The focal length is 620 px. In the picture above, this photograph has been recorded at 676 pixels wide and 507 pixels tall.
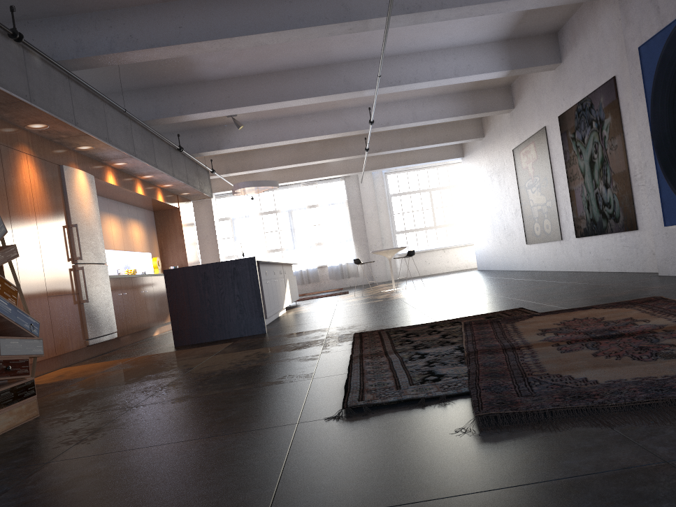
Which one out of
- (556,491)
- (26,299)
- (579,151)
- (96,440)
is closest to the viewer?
(556,491)

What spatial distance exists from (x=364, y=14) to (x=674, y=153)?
12.5 feet

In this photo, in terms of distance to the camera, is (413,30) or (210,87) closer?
(413,30)

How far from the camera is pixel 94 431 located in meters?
3.28

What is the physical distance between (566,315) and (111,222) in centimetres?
836

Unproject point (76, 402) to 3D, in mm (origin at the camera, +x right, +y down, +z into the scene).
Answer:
(-1819, 1040, 4402)

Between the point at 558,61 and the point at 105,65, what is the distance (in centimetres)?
691

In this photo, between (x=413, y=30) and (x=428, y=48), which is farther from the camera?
(x=428, y=48)

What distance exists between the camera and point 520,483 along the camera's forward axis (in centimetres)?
164

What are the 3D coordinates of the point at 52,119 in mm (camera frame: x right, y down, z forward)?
(-3082, -1451, 6909)

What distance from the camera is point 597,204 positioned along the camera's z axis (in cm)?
941

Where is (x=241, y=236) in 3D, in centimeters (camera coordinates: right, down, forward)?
(-331, -60, 2152)

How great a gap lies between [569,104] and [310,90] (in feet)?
13.9

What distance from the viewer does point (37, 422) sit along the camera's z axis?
385 cm

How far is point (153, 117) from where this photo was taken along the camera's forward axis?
33.3ft

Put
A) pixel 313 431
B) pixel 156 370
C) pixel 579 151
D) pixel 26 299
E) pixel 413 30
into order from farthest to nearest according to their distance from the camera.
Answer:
pixel 579 151 > pixel 413 30 > pixel 26 299 > pixel 156 370 > pixel 313 431

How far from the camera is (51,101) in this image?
679 cm

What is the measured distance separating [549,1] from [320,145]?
29.7ft

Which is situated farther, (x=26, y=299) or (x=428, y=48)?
(x=428, y=48)

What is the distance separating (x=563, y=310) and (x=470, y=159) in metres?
13.2

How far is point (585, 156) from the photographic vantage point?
31.5 ft

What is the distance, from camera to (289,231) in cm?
2147

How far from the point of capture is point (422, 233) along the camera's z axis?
71.2 feet
